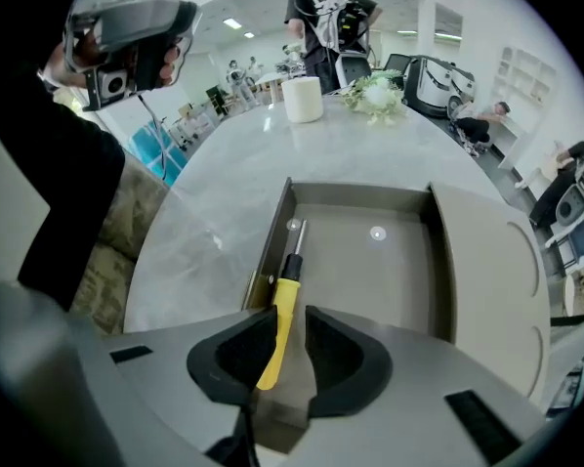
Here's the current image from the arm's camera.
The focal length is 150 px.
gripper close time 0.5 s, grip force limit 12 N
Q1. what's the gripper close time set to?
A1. The gripper close time is set to 0.5 s.

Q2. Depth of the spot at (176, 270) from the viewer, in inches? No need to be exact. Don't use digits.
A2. seven inches

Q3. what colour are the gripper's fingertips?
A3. The gripper's fingertips are black.

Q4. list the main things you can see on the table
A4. There's a screwdriver with a yellow handle, a shallow grey box, a white cylinder and a bunch of pale flowers.

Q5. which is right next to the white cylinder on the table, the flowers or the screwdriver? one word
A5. Flowers

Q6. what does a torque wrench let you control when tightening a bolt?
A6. It lets you control how much torque is applied to the bolt.

